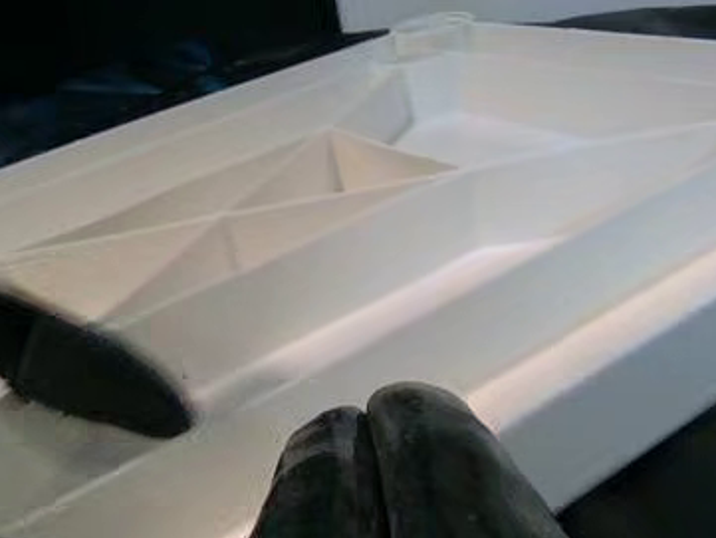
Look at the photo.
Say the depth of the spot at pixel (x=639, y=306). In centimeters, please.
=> Roughly 19.9 cm.
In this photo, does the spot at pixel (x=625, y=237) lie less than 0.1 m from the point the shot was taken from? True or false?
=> false
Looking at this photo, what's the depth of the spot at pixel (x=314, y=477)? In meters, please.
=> It's roughly 0.074 m from the lens.
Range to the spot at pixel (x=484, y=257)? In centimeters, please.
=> About 28.4 cm.
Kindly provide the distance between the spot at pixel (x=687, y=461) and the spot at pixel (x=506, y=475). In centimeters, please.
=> 13.6 cm
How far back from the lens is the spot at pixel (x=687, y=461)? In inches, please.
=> The depth is 7.4 in.
